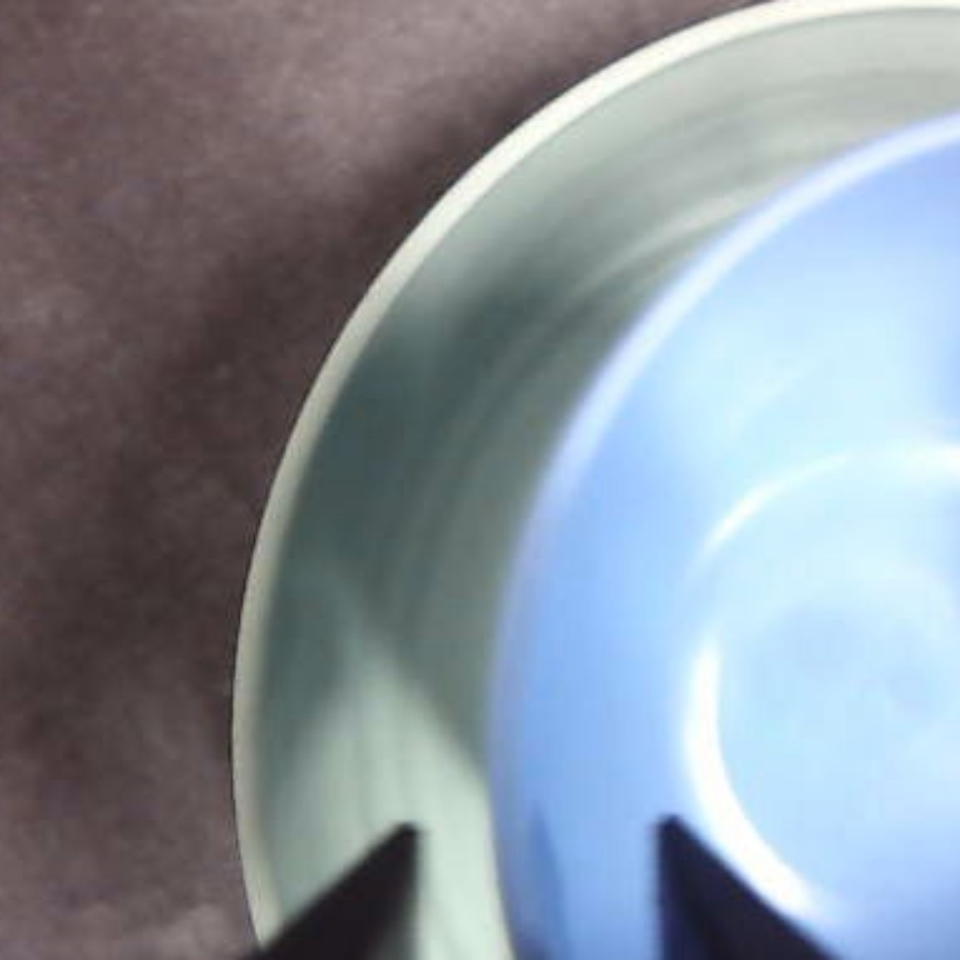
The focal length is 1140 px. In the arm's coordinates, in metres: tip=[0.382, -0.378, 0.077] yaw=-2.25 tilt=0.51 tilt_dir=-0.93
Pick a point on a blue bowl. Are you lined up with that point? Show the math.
Blue bowl: pixel (921, 572)
Spot straight below the gripper: (551, 854)
Offset right in the picture ≈ 0.062 m
Offset up in the picture ≈ 0.037 m
Picture right, in the arm's axes = (cos(yaw), sin(yaw)) = (cos(-2.25), sin(-2.25)) = (-0.628, -0.778)
Picture up, in the arm's axes = (-sin(yaw), cos(yaw)) = (0.778, -0.628)
Move = offset right × picture right + offset up × picture up = 0.062 × (-0.628, -0.778) + 0.037 × (0.778, -0.628) = (-0.010, -0.071) m
Goal = tip + move = (0.382, -0.378) + (-0.010, -0.071) = (0.372, -0.449) m
Distance to move = √((-0.010)² + (-0.071)²) = 0.072 m
Lined up (within 0.02 m)? 0.072 ≥ 0.02, so no
